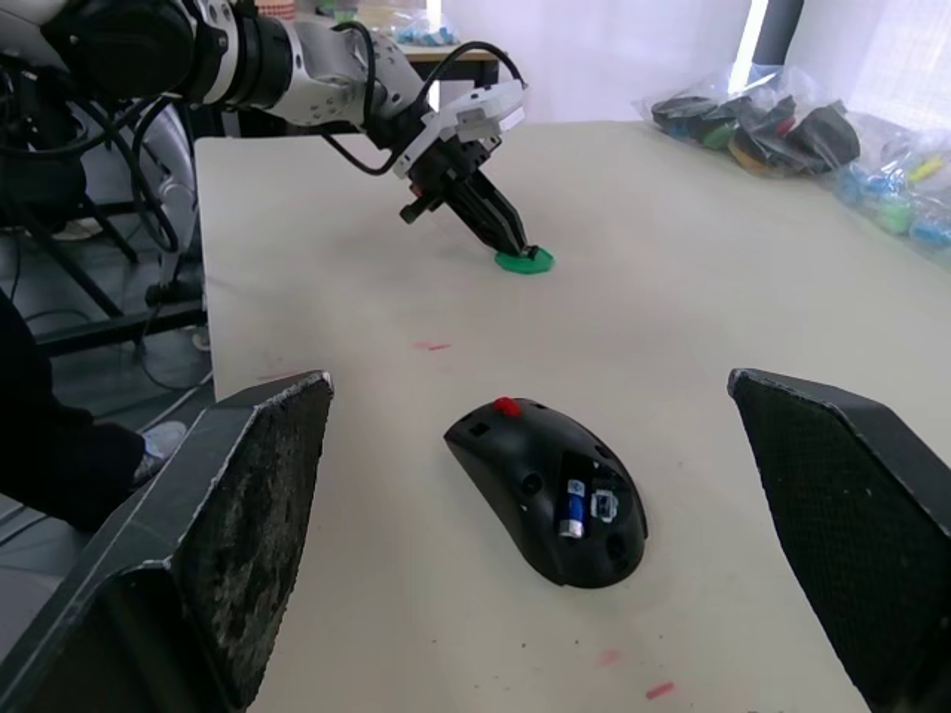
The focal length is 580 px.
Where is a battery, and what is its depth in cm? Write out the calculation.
Pixel: (572, 516)
Endpoints: (571, 536), (575, 480)
Size in pixels = √((575 - 571)² + (536 - 480)²) = 56 px
Physical size ≈ 2.4 cm
Depth = focal length × physical size / size in pixels = 580 × 2.4 / 56 = 24.9 cm
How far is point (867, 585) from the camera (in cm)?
6.8
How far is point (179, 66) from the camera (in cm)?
32.0
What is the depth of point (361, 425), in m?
0.306
